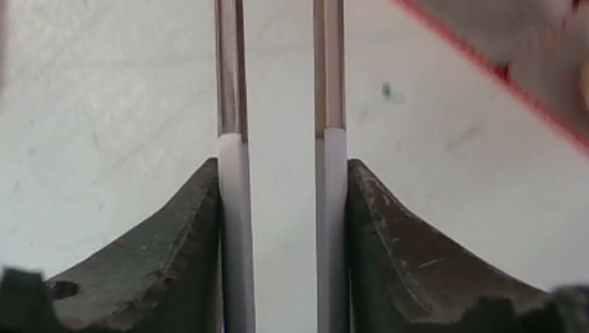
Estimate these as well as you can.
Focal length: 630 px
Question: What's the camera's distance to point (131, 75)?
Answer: Approx. 329 mm

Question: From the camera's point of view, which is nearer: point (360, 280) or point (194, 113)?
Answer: Point (360, 280)

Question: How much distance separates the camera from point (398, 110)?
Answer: Approx. 328 mm

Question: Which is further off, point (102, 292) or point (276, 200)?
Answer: Point (276, 200)

